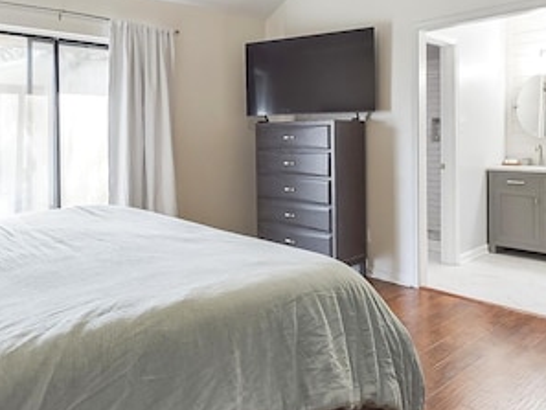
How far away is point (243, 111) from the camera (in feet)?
15.2

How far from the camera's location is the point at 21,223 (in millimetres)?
2203

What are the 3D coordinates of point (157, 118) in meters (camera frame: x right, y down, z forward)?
(-0.93, -0.70, 3.84)

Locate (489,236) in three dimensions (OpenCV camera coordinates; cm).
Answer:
(202, 25, 508)

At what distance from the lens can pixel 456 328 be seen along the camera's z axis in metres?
3.26

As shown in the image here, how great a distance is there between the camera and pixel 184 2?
13.1ft

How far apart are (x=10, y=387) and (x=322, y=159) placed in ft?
10.3

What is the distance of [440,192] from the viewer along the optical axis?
4.68m

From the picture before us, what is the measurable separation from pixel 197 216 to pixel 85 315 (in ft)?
10.7

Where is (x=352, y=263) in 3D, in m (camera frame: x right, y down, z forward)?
(0.59, 0.43, 4.14)

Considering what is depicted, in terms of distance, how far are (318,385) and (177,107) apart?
309 cm

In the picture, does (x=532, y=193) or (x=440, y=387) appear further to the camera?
(x=532, y=193)

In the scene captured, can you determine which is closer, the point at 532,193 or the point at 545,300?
the point at 545,300

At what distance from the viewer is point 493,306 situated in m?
3.65

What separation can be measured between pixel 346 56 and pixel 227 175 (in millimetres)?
1496

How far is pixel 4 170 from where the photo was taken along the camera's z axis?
3220 millimetres

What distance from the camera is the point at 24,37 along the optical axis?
3221mm

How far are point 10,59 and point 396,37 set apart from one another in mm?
2792

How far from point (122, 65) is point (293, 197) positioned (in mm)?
1698

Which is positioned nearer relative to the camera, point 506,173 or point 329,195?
point 329,195

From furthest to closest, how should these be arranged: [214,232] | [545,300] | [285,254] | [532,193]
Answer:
1. [532,193]
2. [545,300]
3. [214,232]
4. [285,254]

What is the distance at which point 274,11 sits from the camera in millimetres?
4544

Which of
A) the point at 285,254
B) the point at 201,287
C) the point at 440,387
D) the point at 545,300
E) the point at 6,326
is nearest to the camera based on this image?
the point at 6,326
